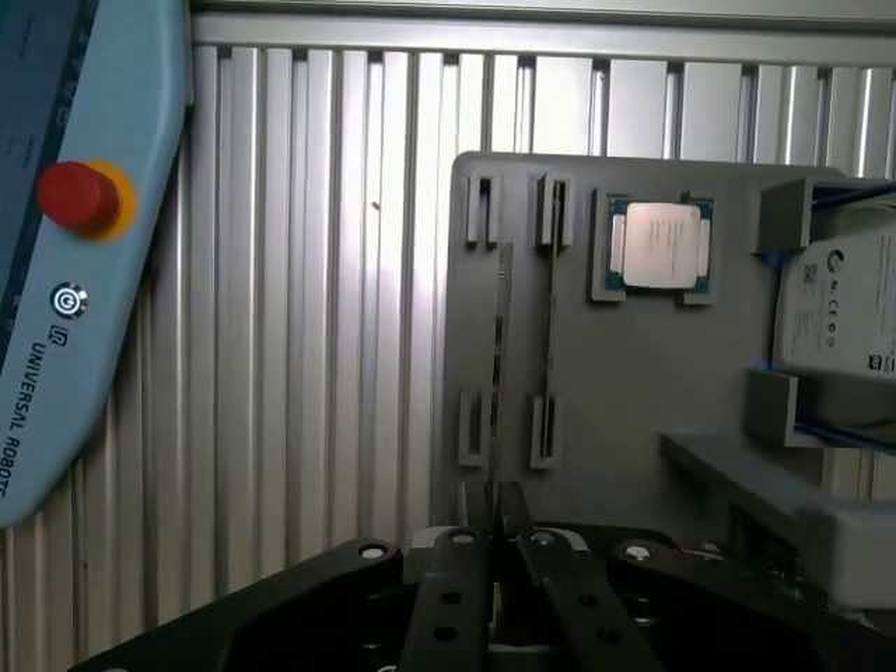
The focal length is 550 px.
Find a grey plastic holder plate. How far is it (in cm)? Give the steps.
Location: (648, 364)
Edges: (446, 333), (766, 354)
Span in pixels = √((766 - 446)² + (354 - 333)²) = 321 px
Physical span ≈ 17.1 cm
Depth = focal length × physical span / span in pixels = 550 × 17.1 / 321 = 29.3 cm
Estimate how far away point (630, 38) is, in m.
0.29
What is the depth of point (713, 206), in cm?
27.7
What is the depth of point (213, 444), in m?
0.30
